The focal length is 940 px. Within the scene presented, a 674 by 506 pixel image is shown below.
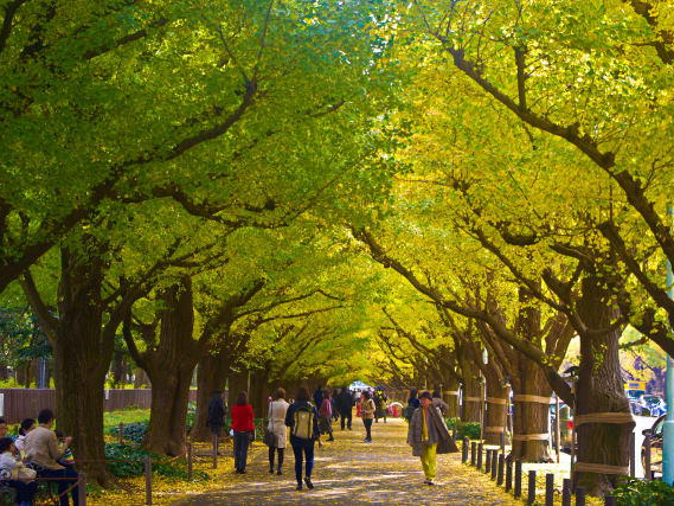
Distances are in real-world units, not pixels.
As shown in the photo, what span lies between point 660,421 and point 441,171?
1158cm

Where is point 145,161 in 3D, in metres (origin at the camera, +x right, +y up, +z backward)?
(-2.22, 1.06, -10.80)

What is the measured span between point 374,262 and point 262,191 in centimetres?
1747

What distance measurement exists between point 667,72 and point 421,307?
75.0ft

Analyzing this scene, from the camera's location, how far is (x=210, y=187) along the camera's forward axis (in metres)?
11.5

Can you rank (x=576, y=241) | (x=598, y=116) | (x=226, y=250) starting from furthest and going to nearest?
(x=226, y=250) → (x=576, y=241) → (x=598, y=116)

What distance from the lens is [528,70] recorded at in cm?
1299

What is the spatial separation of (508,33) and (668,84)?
2.03 metres

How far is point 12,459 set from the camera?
1151 centimetres

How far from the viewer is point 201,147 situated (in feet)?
37.5

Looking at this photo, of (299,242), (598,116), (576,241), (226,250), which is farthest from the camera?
(299,242)

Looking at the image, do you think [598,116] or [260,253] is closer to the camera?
[598,116]

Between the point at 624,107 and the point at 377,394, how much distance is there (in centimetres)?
6212

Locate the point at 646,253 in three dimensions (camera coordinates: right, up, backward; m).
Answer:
(4.70, 0.00, -14.33)

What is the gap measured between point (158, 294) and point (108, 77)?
9.73 m

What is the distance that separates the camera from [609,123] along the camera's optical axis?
1144 centimetres

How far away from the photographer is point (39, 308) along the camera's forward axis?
17.0 m

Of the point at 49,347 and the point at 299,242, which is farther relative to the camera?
the point at 49,347

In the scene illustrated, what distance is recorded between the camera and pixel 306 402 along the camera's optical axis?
722 inches

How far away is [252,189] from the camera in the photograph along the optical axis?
41.9ft

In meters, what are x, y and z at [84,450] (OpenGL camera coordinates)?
(-4.41, -3.46, -16.33)

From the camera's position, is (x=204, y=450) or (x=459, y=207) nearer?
(x=459, y=207)

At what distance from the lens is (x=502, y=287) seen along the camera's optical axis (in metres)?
23.2
